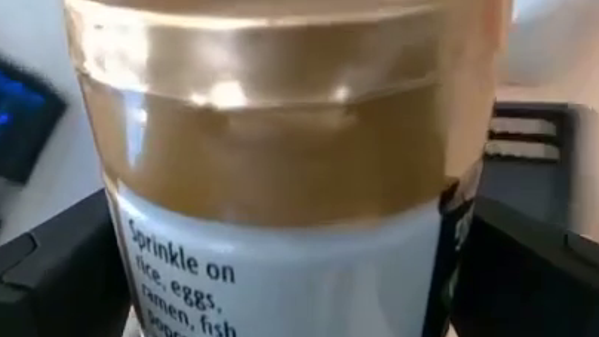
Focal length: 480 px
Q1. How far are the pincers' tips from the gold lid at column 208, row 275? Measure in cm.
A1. 4.5

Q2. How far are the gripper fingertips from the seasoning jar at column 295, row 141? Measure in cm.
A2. 5.4

